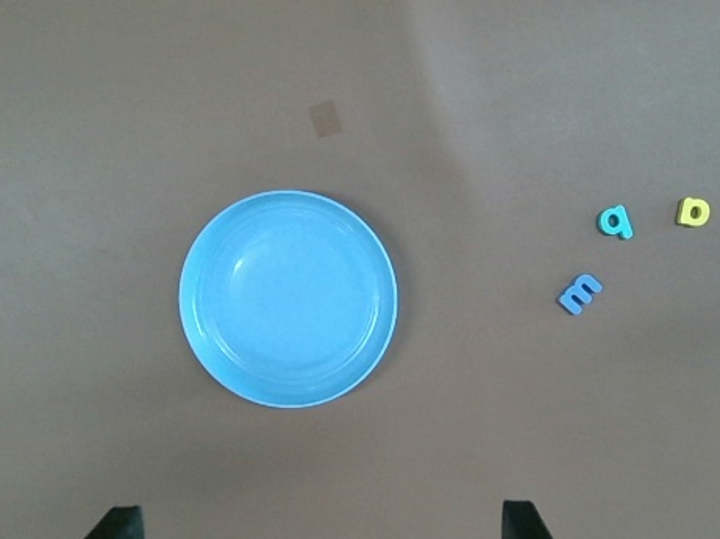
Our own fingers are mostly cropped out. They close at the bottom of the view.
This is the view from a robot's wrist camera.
The gripper needs to line up with the blue plate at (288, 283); what side-to-side move does that take? Report lengths in inches. Leave out the unit. Count right as positive.
-2.4
Gripper vs the blue plate in the camera picture: move up or move down to point straight at it?
up
Advance the TCP 20 in along its approach direction: would it remain short of the blue plate?
no
